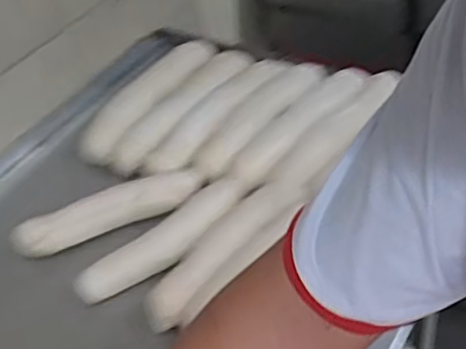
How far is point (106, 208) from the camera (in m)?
0.779
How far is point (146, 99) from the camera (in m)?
0.939
